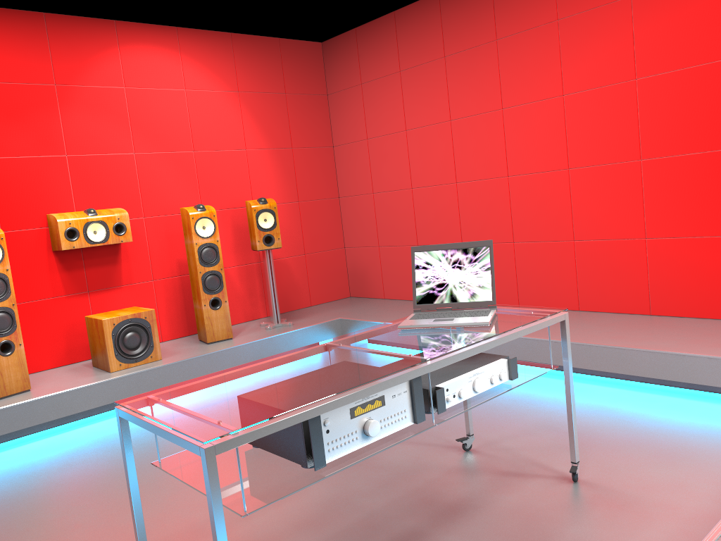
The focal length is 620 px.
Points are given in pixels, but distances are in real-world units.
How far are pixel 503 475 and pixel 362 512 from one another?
0.61 metres

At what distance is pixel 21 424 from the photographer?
3.61 meters

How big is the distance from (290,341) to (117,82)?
2367mm

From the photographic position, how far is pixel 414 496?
249 centimetres

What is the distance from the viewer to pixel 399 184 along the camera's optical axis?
5.55 m

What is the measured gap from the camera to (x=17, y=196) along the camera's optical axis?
14.1ft

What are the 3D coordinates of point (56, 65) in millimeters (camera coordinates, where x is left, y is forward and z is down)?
(2169, 4458, -1460)

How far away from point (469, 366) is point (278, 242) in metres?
3.09

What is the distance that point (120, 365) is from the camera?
4161 millimetres

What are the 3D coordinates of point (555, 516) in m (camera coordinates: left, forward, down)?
(-0.69, 2.22, 0.88)

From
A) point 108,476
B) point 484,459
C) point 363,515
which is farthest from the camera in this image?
point 108,476

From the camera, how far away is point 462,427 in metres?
3.16

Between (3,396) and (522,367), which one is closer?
(522,367)

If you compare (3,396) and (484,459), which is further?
(3,396)

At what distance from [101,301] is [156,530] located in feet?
8.61

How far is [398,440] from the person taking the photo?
1.83 m

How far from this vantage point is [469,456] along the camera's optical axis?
9.21ft

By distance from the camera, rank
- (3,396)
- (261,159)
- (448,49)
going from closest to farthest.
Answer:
(3,396) < (448,49) < (261,159)

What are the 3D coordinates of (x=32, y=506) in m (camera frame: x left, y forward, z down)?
(1.46, 2.79, 1.05)

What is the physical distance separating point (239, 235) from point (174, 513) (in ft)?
10.4

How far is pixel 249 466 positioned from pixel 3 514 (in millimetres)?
1675

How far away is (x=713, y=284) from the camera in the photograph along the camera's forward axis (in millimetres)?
3736

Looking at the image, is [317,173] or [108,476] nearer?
[108,476]
